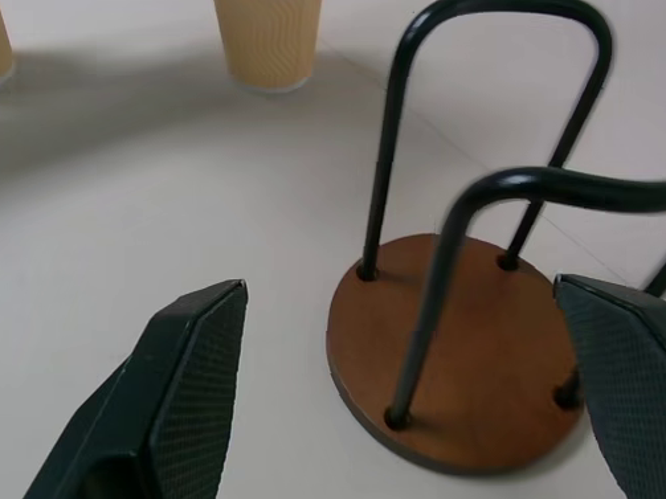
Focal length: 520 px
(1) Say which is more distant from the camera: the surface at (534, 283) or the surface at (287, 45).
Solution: The surface at (287, 45)
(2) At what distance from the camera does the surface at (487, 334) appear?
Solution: Approx. 204 millimeters
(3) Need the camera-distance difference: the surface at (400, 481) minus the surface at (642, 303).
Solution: Approx. 94 millimeters
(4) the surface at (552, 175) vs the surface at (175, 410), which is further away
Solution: The surface at (552, 175)
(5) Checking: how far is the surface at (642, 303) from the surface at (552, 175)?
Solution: Approx. 27 millimeters
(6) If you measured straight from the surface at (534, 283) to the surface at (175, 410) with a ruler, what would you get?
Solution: Approx. 188 millimeters
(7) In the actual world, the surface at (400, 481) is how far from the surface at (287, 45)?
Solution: Approx. 241 millimeters
